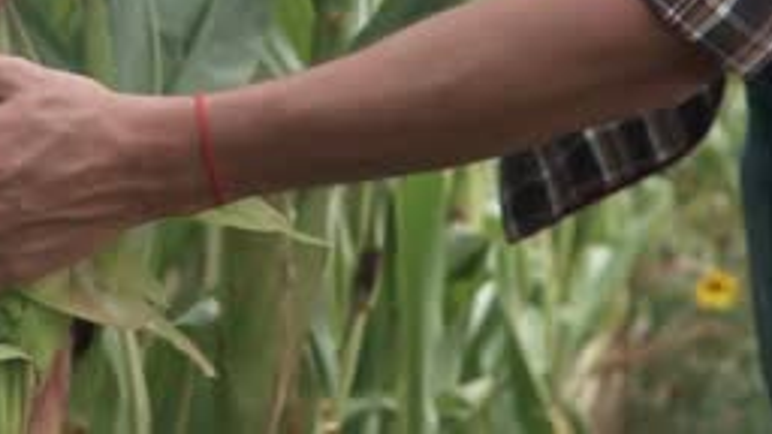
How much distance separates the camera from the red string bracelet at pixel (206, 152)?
About 2111 mm from the camera.
